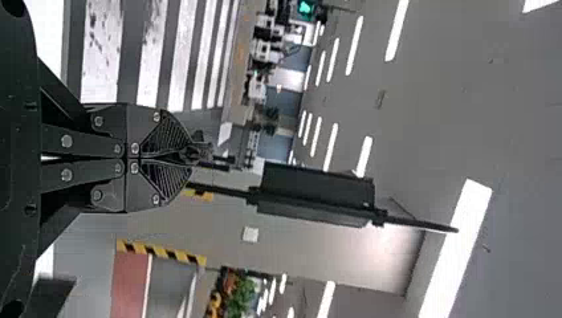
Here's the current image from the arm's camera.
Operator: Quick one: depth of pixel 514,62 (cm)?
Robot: 187 cm.
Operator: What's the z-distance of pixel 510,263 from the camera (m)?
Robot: 1.62 m.
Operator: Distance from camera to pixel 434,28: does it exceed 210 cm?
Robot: Yes.
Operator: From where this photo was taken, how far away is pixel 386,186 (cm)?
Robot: 345 cm.
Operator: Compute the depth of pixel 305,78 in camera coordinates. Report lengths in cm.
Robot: 1032 cm.
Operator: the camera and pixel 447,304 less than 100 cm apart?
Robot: No.
